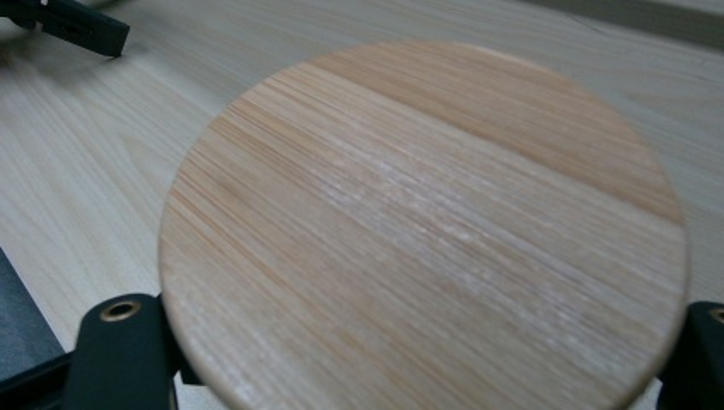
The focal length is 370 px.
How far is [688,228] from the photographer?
13.7 cm

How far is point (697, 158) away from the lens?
0.156 m

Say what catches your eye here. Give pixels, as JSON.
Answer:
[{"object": "round wooden lid", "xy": [422, 226]}]

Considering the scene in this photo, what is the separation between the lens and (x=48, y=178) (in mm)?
180

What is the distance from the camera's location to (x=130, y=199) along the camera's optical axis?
16.7 centimetres

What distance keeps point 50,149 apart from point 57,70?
0.082m

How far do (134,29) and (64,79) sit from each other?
0.062 metres

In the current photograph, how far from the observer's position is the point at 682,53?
0.198 metres

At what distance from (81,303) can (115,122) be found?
0.108 meters

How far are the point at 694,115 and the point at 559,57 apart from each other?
0.069 m

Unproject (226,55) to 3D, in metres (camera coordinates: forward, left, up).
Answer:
(0.235, 0.086, 0.095)

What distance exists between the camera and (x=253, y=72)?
22.1cm

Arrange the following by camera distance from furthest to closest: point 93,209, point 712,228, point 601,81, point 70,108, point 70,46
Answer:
1. point 70,46
2. point 70,108
3. point 601,81
4. point 93,209
5. point 712,228

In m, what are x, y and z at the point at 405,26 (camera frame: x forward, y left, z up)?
(0.237, -0.028, 0.114)

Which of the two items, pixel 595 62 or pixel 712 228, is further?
pixel 595 62

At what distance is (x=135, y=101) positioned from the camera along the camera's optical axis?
0.212 meters

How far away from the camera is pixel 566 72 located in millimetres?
197
